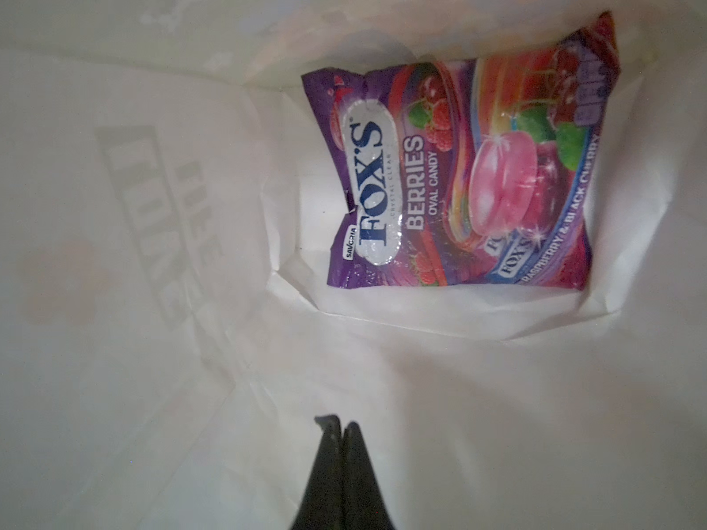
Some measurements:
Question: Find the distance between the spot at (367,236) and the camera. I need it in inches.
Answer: Approximately 7.4 inches.

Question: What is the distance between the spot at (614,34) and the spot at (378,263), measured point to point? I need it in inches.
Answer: Approximately 5.7 inches.

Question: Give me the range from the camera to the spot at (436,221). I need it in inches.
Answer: Approximately 6.9 inches.

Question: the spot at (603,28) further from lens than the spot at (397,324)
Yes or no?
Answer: No.

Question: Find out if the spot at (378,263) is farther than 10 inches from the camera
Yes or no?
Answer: No.

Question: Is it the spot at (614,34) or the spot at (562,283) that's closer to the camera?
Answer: The spot at (614,34).

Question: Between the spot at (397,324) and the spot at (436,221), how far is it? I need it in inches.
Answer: Approximately 2.7 inches.

